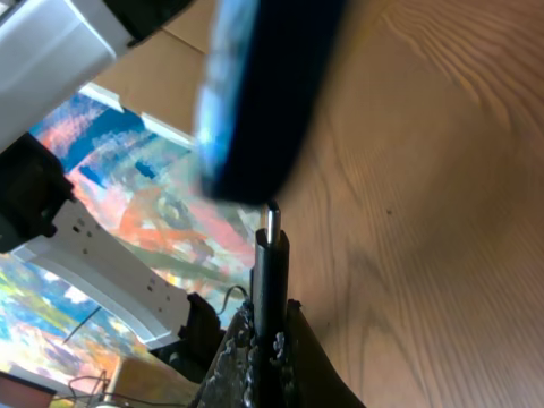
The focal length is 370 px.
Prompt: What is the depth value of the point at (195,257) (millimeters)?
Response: 1202 millimeters.

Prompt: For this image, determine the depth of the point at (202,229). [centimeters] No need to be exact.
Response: 113 centimeters.

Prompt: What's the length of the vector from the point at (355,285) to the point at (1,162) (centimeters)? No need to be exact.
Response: 38 centimeters.

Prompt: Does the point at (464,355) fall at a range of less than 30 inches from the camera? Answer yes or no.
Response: Yes.

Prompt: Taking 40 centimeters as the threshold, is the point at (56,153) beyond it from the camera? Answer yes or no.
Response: Yes.

